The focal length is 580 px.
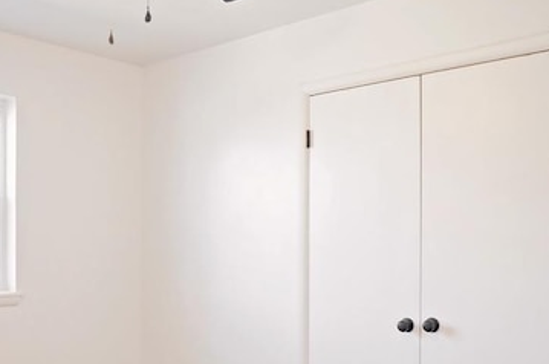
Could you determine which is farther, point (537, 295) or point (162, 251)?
point (162, 251)

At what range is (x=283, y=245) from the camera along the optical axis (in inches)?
126

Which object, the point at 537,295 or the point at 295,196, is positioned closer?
the point at 537,295

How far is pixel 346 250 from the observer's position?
2961 millimetres

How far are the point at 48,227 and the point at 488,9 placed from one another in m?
2.61

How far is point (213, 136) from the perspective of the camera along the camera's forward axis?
3.60 m

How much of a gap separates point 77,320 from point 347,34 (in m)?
2.32

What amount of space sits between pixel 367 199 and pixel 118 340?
1.97 m

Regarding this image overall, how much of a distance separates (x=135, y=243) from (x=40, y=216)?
733 millimetres

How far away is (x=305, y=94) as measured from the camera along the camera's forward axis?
3.17 m

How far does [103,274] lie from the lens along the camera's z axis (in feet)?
12.1

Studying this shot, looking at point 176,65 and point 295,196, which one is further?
point 176,65

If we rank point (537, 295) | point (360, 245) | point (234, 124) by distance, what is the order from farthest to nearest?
point (234, 124)
point (360, 245)
point (537, 295)

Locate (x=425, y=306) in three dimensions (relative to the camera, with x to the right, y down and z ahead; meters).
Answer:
(0.69, 0.57, 2.67)

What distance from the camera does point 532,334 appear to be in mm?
2392

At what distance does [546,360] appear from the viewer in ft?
7.73

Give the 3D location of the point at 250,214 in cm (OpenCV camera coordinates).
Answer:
(-15, 20, 338)

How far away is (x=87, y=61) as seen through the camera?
3716 millimetres

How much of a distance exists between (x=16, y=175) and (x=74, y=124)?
0.51 meters

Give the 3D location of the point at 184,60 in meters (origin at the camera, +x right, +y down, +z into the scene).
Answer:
(-0.59, -0.78, 3.80)

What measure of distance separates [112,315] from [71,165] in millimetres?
1019

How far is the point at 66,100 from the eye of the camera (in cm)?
358

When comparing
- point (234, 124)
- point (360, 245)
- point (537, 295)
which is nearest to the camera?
point (537, 295)
